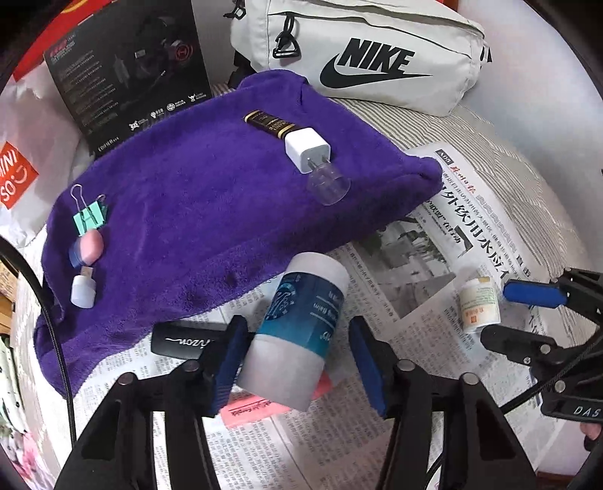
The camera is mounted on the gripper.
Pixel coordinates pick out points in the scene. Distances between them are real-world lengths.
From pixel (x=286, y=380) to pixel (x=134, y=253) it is 15.6 centimeters.
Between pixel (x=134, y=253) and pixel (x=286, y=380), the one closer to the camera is pixel (x=286, y=380).
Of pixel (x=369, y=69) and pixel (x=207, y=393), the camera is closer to pixel (x=207, y=393).
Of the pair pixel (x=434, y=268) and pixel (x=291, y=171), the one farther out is pixel (x=291, y=171).
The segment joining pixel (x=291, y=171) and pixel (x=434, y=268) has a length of 13.7 centimeters.
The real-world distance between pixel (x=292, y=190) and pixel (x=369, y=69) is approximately 20.2 centimeters.
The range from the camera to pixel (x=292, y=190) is 17.4 centimeters.
